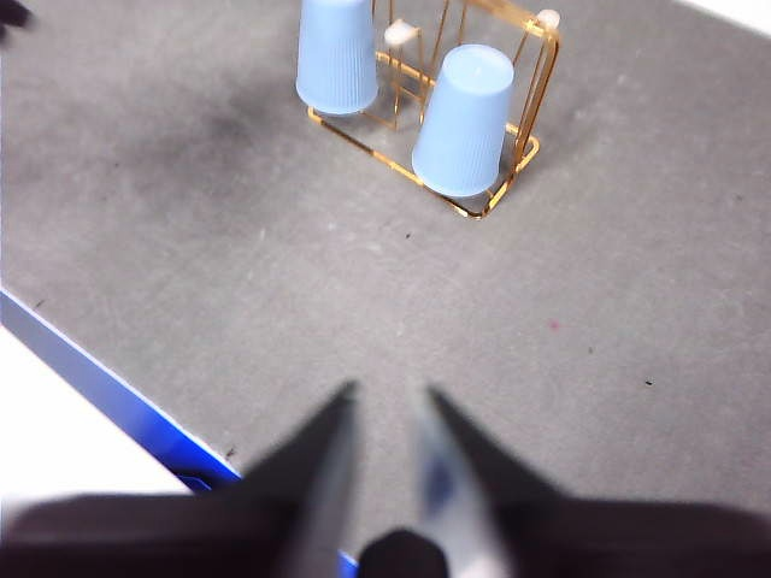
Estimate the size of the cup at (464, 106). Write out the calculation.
Physical span ≈ 12.4 cm
Endpoints: (449, 195), (476, 44)
Span in pixels = √((476 - 449)² + (195 - 44)²) = 153 px
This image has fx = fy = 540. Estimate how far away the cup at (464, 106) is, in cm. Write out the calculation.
Depth = focal length · physical span / span in pixels = 540 · 12.4 / 153 = 43.8 cm
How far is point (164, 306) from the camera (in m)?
0.470
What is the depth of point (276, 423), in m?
0.431
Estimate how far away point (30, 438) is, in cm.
41.4
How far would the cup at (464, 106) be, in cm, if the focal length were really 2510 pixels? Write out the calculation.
Depth = focal length · physical span / span in pixels = 2510 · 12.4 / 153 = 203.4 cm
